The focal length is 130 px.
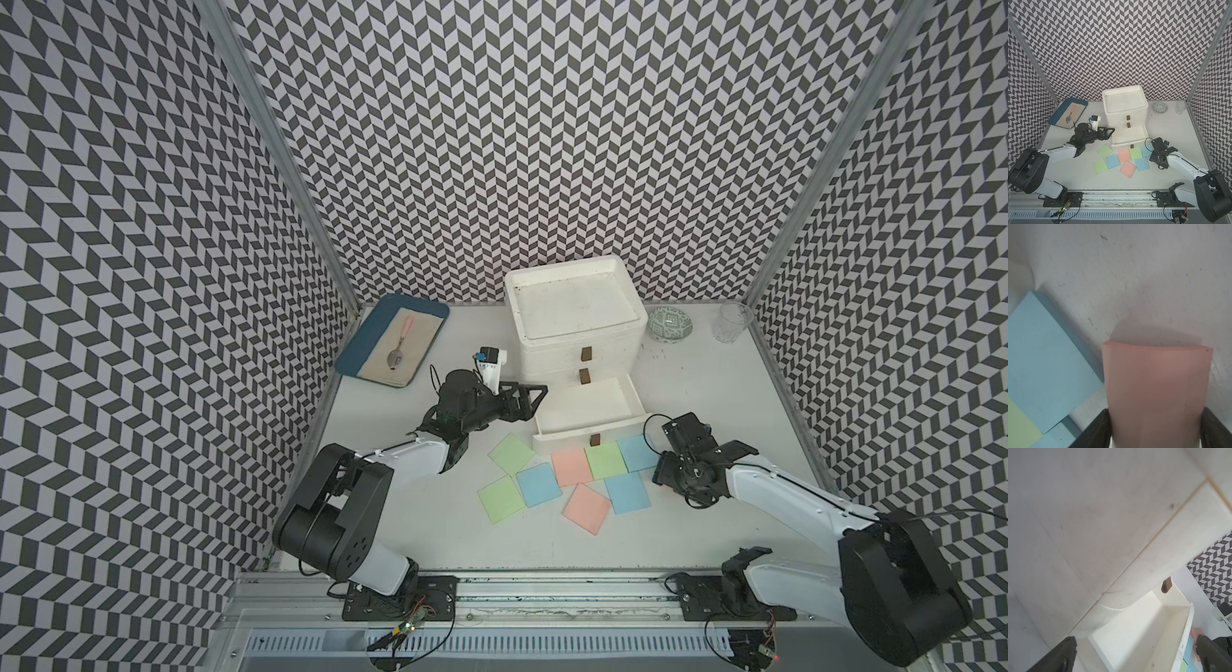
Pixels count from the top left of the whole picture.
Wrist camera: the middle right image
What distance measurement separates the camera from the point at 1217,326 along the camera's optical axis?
0.225ft

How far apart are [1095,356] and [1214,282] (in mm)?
90

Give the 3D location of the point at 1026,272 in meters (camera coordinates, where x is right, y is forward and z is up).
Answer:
(-0.060, 0.097, 0.039)

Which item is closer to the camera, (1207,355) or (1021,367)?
(1207,355)

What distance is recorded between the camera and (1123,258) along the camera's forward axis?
8.0cm

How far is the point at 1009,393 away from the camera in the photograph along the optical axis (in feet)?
0.362

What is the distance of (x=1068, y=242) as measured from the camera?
8.8 cm

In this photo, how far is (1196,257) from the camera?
6.7 cm

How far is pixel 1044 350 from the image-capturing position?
0.315ft

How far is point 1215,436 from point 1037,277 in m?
0.140

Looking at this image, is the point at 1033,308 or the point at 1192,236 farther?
the point at 1033,308

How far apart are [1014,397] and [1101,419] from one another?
72mm

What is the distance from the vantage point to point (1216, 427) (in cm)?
5.8

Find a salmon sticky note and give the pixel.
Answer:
(1156,377)

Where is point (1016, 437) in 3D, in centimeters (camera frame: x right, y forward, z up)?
(-8.8, 12.6, -8.2)

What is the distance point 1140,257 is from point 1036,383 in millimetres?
108

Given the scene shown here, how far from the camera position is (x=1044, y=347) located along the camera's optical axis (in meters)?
0.096
